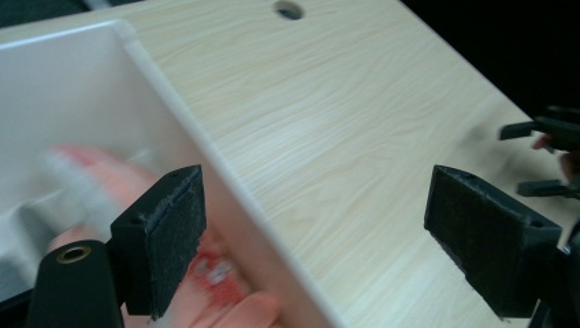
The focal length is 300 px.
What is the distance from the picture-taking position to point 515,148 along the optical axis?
18.37 inches

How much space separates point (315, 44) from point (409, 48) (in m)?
0.184

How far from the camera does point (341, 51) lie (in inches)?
18.16

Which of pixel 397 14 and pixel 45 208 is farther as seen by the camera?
pixel 397 14

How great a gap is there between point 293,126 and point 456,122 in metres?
0.271

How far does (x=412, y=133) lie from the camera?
419mm

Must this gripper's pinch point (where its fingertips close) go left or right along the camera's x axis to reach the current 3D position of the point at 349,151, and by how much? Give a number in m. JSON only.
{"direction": "right", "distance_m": 0.064}

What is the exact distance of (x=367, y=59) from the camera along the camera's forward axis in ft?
1.543

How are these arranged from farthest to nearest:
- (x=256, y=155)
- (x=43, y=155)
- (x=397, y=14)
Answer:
(x=397, y=14), (x=256, y=155), (x=43, y=155)

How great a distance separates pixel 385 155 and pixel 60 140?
1.121 feet

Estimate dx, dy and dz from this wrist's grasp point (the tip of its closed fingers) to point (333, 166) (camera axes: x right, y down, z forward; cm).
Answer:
(4.1, -0.5, 24.0)

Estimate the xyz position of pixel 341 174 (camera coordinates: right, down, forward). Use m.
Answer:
(0.060, 0.012, 0.351)

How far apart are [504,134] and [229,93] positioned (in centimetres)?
37.3

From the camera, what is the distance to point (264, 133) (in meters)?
0.348

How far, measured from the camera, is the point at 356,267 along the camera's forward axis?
0.302 meters

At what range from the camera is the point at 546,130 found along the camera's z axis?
1.237ft

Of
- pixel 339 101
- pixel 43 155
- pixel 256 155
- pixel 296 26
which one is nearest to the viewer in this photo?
pixel 43 155

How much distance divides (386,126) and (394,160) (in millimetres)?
55

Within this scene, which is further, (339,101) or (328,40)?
(328,40)

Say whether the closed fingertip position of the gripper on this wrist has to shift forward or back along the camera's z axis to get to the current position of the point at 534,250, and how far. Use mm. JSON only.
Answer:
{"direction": "back", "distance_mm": 51}

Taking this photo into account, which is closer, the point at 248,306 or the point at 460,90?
the point at 248,306

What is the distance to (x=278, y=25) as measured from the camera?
44.8 centimetres

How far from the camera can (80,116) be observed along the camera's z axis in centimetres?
23.6

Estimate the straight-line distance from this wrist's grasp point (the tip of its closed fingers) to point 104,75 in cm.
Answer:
20.6

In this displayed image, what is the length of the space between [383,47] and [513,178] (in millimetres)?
285

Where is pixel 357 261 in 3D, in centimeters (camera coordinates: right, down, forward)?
(7.0, 10.1, 30.6)

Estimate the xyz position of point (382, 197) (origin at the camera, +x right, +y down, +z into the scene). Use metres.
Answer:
(0.109, 0.039, 0.352)
